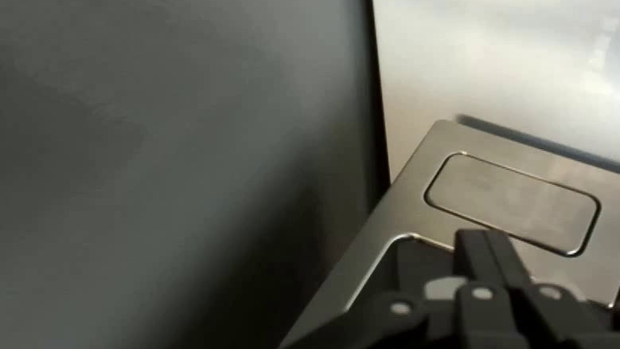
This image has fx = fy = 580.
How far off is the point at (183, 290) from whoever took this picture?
Looks like 25.9 centimetres.

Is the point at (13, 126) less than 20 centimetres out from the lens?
Yes

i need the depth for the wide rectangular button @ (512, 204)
The camera is 22.5 centimetres from the wide rectangular button @ (512, 204).

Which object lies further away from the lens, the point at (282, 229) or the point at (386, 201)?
The point at (282, 229) is deeper.

